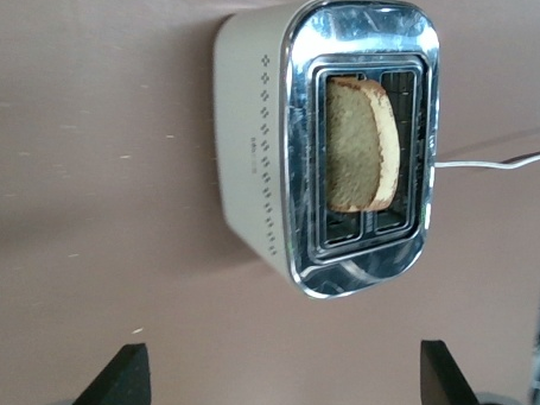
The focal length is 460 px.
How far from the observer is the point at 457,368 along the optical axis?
12.3cm

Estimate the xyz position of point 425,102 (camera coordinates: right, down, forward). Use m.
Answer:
(0.134, -0.086, 0.382)

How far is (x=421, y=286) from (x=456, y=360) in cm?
20.0

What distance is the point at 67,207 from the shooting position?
456 mm

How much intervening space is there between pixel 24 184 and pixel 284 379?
1.331ft

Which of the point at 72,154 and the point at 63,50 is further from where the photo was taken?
the point at 72,154

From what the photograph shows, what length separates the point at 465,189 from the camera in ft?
2.269

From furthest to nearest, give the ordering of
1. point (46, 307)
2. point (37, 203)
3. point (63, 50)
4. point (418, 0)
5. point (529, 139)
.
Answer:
point (529, 139) → point (418, 0) → point (46, 307) → point (37, 203) → point (63, 50)

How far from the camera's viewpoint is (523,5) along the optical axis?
0.637m

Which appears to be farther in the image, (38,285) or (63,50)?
(38,285)

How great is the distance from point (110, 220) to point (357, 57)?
0.292 m

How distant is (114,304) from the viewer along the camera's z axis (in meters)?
0.503

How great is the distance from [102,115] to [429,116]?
301 mm

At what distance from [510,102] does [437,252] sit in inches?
10.38

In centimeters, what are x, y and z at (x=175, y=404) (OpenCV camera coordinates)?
(-11.2, 24.1, 57.1)

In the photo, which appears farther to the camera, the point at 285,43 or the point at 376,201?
the point at 376,201

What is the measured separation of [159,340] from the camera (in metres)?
0.538

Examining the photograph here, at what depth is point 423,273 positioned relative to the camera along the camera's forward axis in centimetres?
70.1

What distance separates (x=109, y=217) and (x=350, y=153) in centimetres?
25.9

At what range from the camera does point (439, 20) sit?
58.1 cm

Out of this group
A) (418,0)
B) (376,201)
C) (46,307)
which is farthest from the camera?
(418,0)

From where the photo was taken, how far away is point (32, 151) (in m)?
0.430

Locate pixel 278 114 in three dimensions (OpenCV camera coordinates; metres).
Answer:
(0.007, -0.065, 0.337)
